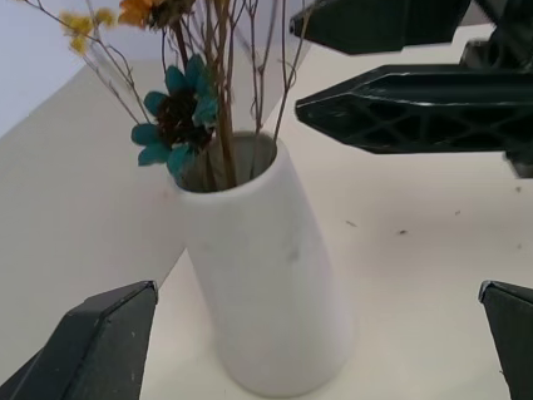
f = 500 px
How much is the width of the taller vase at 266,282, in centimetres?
The taller vase at 266,282: about 6.8 cm.

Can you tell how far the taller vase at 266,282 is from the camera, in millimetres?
It's about 235 mm away.

